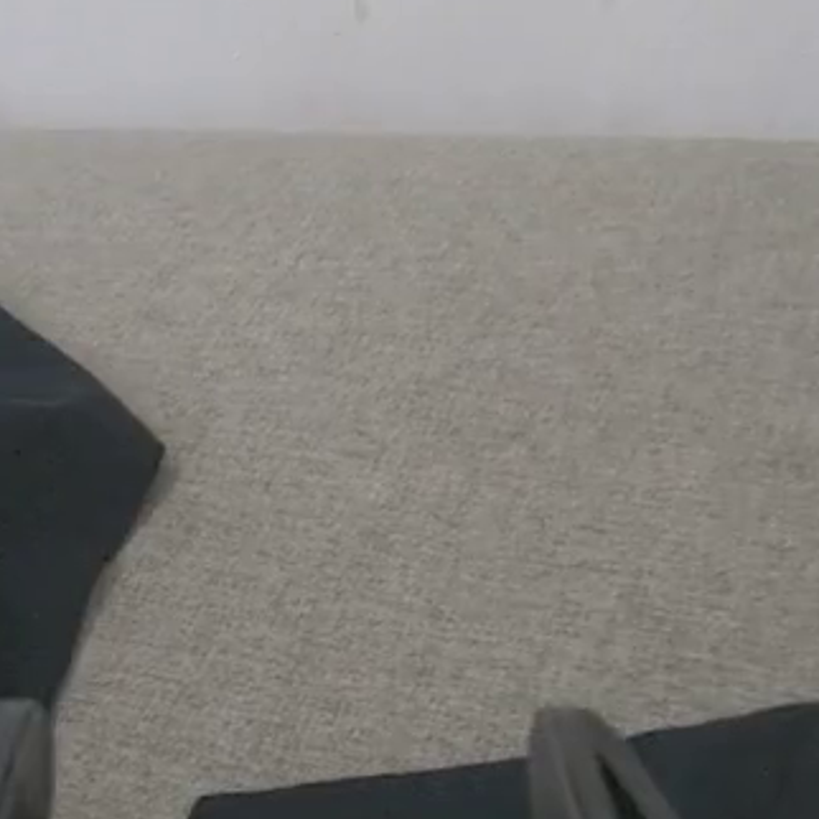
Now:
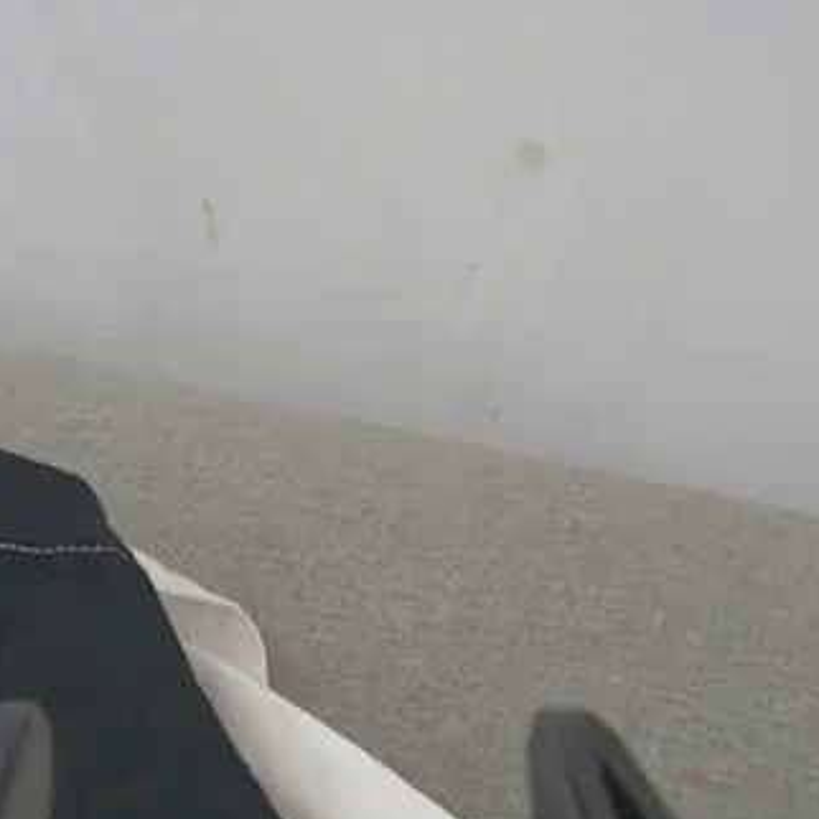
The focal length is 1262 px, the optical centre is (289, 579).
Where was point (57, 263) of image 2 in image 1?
[211, 65]
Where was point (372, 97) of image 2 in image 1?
out of view
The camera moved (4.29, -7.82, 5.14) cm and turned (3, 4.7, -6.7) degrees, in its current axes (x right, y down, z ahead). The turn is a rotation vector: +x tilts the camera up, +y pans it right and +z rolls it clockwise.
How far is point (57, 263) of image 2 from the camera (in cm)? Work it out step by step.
In image 1: (211, 65)
Lens distortion: small
Corrected for the turn = (211, 65) rotated by (-3, -4.7, 6.7) degrees = (165, 126)
Parallax in y = 126 - 263 = -137 px
Pixels from centre = 126 - 579 = -453 px
Depth = (focal length * move down - pixels from centre * move ahead) / parallax = (1262 * (-7.82) - (-453) * 5.14) / (-137) = (-9868.84 - (-2328.42)) / (-137) = -7540.42 / (-137) = 55.0 cm
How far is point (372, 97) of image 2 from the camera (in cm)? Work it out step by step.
In image 1: out of view, so can't triangulate
Estimated depth: about 43.8 cm
